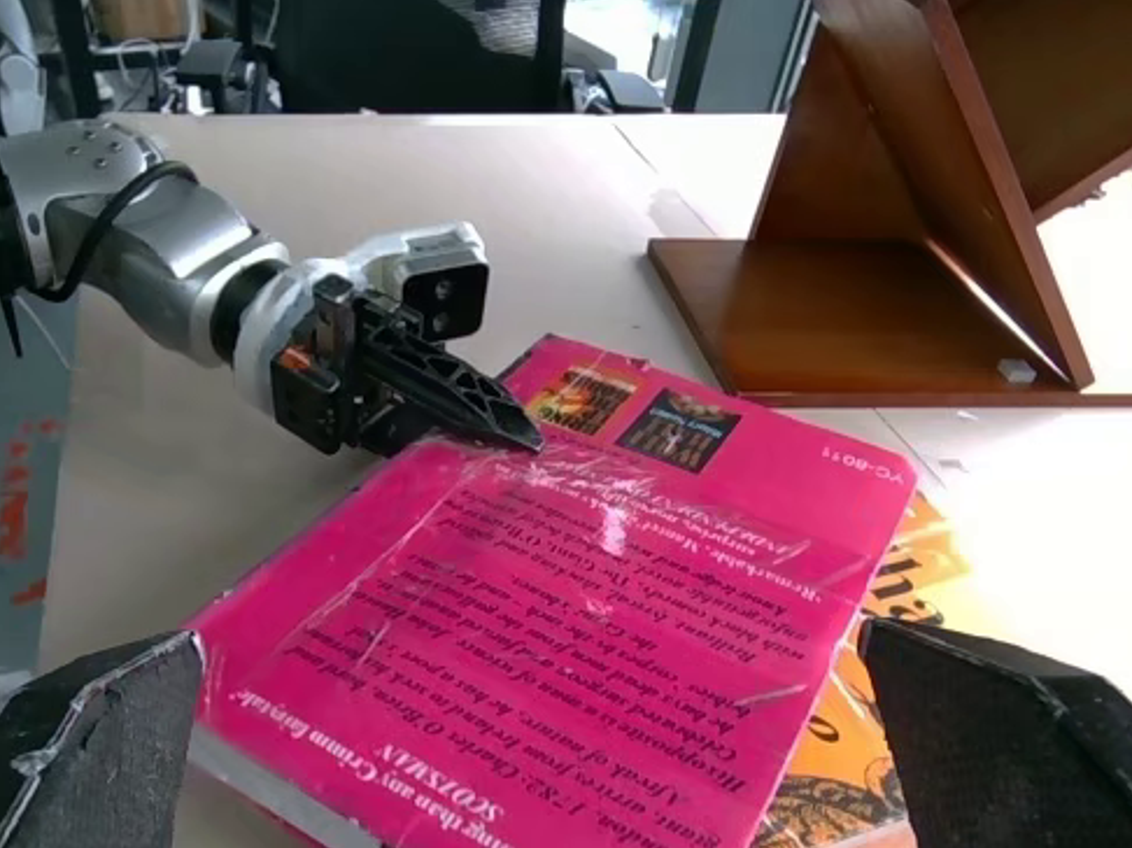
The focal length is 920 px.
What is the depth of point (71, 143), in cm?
35.8
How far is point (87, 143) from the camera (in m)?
0.359
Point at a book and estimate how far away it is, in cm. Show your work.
Pixel: (520, 683)
Endpoints: (310, 529), (783, 765)
Size in pixels = √((783 - 310)² + (765 - 529)²) = 529 px
Physical size ≈ 14.8 cm
Depth = focal length · physical size / size in pixels = 920 · 14.8 / 529 = 25.7 cm
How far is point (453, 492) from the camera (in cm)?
29.3
